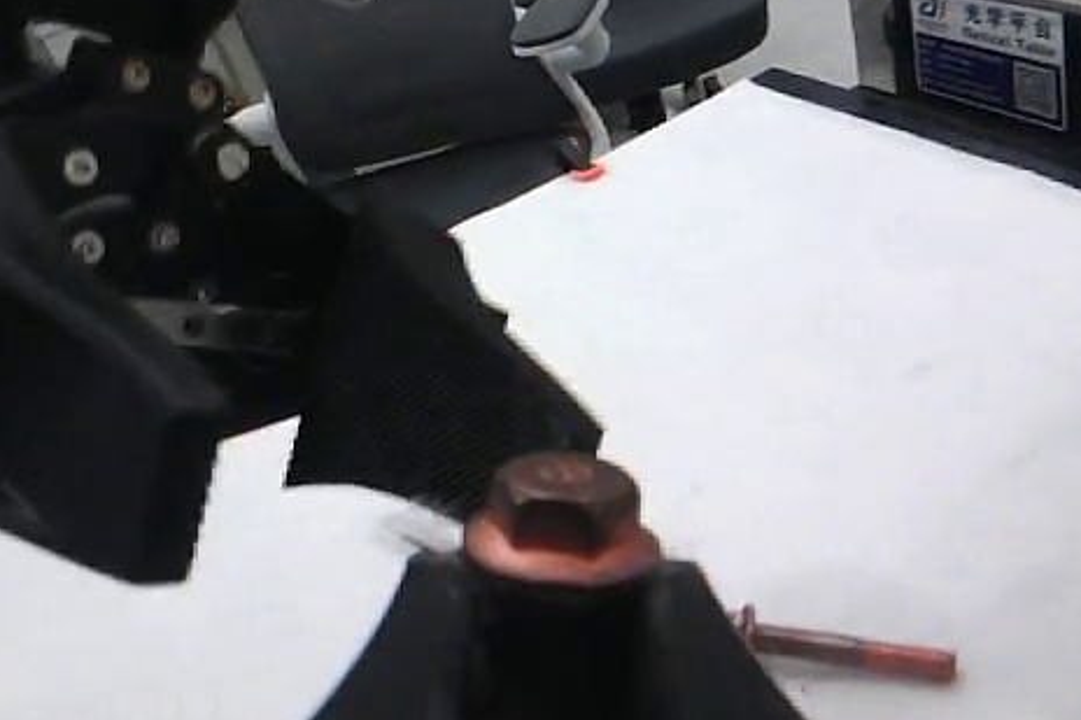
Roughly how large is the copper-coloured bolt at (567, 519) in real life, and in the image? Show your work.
Physical span ≈ 1.7 cm
Endpoints: (474, 519), (639, 519)
Apparent span = 639 − 474 = 165 px
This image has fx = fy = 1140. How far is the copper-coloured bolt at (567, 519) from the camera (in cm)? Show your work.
Distance from the camera = focal length × physical span / apparent span = 1140 × 1.7 / 165 = 11.7 cm
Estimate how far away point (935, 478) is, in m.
0.43
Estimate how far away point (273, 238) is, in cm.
22.2
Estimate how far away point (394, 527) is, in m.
0.50
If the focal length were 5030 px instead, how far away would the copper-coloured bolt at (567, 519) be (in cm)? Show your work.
Distance from the camera = focal length × physical span / apparent span = 5030 × 1.7 / 165 = 51.8 cm
